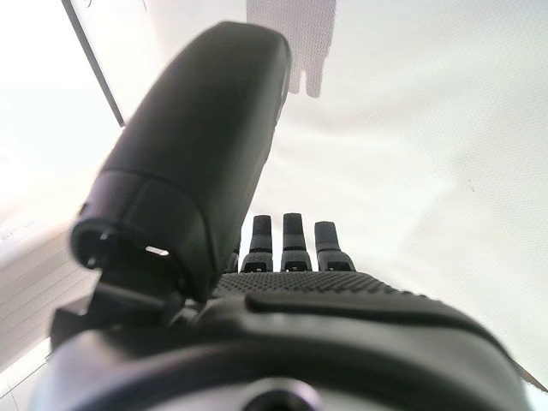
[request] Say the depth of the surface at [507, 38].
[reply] Approximately 193 mm
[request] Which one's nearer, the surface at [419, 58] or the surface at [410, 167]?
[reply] The surface at [419, 58]
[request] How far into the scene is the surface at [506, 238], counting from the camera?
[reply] Approximately 250 mm
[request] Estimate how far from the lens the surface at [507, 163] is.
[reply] Approximately 225 mm
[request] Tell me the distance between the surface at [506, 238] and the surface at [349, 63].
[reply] Approximately 234 mm
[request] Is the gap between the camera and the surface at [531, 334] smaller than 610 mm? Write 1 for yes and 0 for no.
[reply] 1
